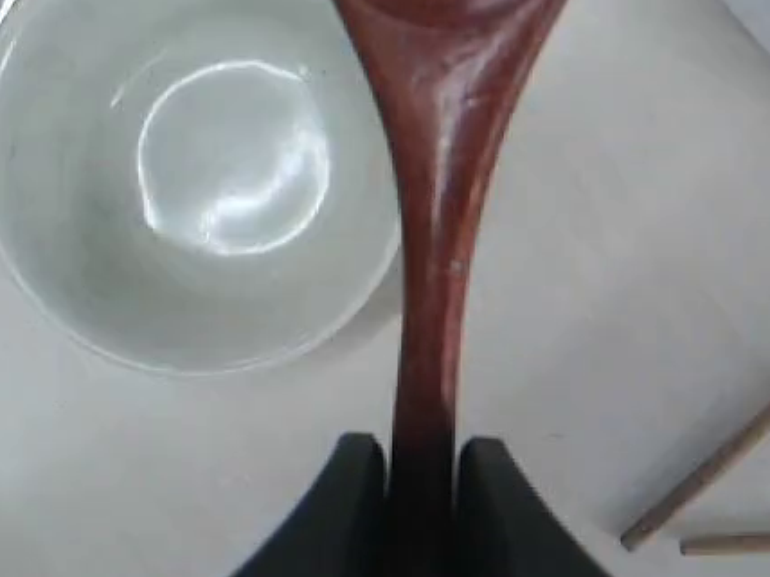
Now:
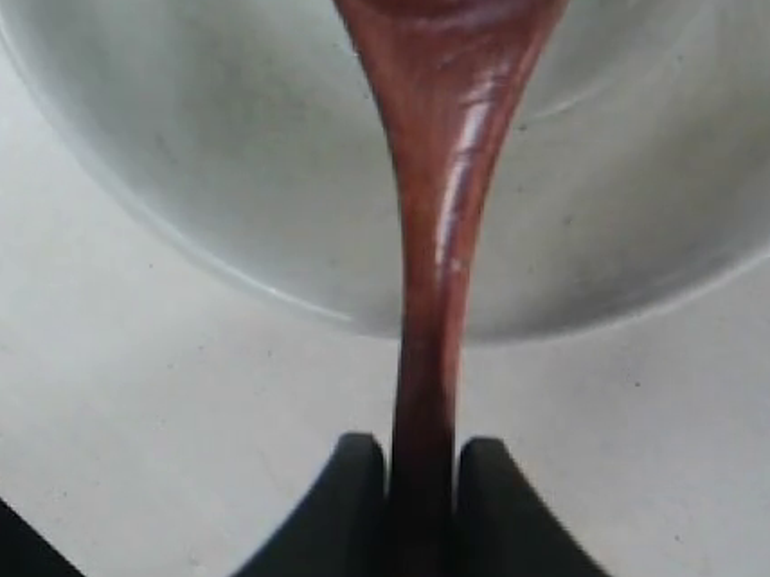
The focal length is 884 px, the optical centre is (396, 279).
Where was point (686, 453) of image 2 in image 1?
hidden
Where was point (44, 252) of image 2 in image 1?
out of view
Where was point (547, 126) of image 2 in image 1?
[286, 284]
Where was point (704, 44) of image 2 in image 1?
[350, 231]
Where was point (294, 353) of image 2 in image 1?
[155, 458]
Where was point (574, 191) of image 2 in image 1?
[292, 307]
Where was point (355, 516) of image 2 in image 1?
on the gripper
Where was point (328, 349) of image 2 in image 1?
[177, 452]
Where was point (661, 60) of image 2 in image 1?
[335, 243]
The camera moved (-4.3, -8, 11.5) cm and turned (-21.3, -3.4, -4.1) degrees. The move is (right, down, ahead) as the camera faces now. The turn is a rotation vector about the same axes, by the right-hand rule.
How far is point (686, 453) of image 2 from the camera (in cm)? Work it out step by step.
In image 1: hidden, so can't triangulate
Estimated depth ≈ 20.2 cm
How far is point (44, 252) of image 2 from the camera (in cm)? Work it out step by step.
In image 1: out of view, so can't triangulate
Estimated depth ≈ 20.9 cm
